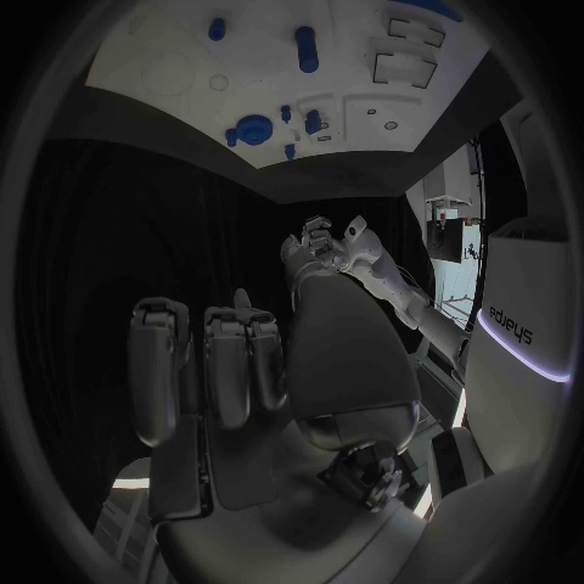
The estimated depth of the spot at pixel (385, 213) from the camera is 1201 millimetres.
As far as I can tell, the spot at pixel (215, 200) is 729 millimetres from the camera.
The spot at pixel (156, 280) appears at a camera distance of 563 millimetres.
The 3D distance between the spot at pixel (215, 200) and the spot at pixel (309, 192) comes to 465 millimetres.
